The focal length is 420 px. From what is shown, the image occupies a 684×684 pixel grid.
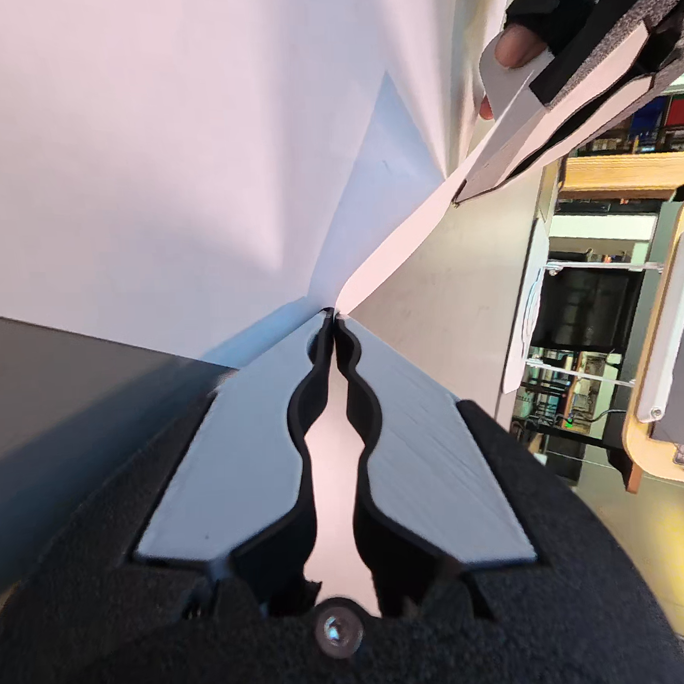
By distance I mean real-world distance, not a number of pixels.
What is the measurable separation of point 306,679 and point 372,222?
0.141m

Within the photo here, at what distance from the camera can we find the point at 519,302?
51.4cm

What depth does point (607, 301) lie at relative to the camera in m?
2.167

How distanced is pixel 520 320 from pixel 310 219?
48.4cm

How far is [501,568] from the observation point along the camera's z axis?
2.43 inches

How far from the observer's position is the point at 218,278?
10.8cm

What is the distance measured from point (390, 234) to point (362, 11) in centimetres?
7.0

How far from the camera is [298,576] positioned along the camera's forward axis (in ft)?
0.542

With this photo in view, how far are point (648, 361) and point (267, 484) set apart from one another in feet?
1.790

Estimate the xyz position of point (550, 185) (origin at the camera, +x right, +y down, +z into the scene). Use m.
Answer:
(0.281, -0.209, 0.582)

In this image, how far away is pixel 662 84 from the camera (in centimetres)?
22.5

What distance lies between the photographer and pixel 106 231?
83mm

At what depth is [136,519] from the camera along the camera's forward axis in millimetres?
68

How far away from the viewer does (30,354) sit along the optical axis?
0.075 metres

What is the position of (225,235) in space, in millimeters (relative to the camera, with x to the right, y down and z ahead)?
(-29, -26, 105)

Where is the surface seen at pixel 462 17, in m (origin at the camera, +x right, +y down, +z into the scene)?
(0.056, -0.151, 0.205)
